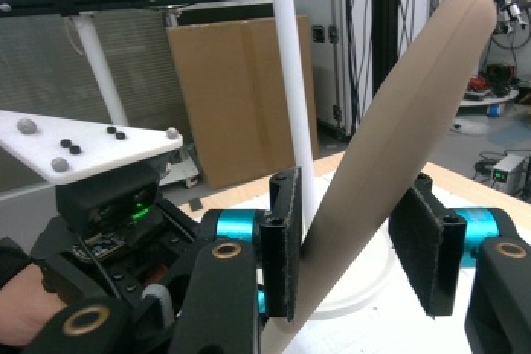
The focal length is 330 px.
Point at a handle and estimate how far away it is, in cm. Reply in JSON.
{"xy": [394, 145], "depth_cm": 7.5}
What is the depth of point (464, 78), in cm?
6.8
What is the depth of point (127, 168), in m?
0.168
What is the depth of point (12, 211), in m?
2.008
